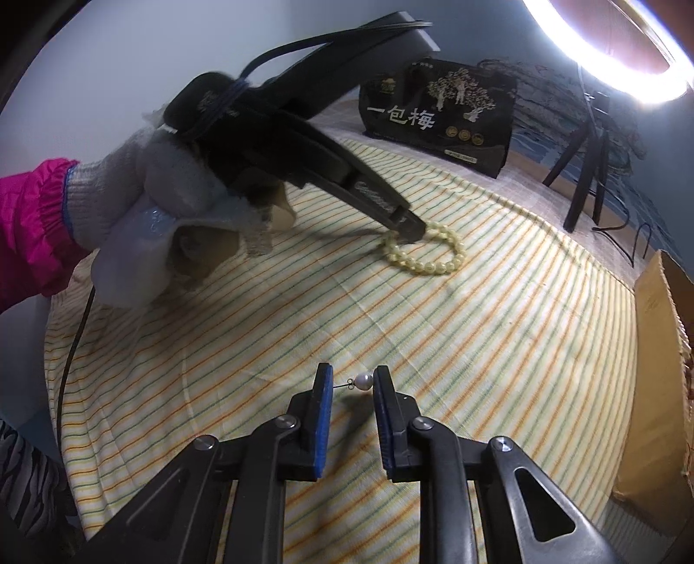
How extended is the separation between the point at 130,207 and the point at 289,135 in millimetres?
89

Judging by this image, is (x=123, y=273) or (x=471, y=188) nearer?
(x=123, y=273)

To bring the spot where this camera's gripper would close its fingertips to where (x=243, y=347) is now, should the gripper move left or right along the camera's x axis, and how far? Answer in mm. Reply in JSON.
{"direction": "left", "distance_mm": 63}

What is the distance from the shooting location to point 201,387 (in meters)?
0.130

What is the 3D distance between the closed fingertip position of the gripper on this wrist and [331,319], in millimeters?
39

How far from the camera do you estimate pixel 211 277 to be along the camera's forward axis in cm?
18.1

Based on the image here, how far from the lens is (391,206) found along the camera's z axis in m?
0.118

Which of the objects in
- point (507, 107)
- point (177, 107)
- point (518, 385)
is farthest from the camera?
point (507, 107)

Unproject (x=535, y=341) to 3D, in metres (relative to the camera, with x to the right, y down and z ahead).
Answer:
(0.122, 0.026, 0.141)

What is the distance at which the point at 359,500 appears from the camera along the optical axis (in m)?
0.096

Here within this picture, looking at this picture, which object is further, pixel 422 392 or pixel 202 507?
pixel 422 392

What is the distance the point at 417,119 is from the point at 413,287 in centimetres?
29.5

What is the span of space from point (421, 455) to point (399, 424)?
1.3cm

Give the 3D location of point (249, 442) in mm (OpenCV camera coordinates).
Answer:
(-27, 38, 61)

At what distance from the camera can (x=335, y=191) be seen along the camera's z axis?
102 millimetres

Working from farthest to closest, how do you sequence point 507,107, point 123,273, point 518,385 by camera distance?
point 507,107 → point 518,385 → point 123,273

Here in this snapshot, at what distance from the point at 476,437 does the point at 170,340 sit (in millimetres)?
192

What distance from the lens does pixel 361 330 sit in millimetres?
152

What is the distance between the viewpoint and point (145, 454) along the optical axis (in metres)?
0.101

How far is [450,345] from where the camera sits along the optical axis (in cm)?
14.3

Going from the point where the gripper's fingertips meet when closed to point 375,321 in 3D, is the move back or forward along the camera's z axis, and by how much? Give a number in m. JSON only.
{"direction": "forward", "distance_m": 0.026}

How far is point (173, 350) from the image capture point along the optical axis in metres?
0.144

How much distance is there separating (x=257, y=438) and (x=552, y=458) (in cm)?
14.9

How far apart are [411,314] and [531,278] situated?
11.2 centimetres

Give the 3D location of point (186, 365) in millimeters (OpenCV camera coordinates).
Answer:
(-99, 39, 138)

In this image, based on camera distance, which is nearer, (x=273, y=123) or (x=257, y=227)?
(x=273, y=123)

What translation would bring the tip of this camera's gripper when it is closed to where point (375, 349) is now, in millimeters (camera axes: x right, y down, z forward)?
(13, -11, 15)
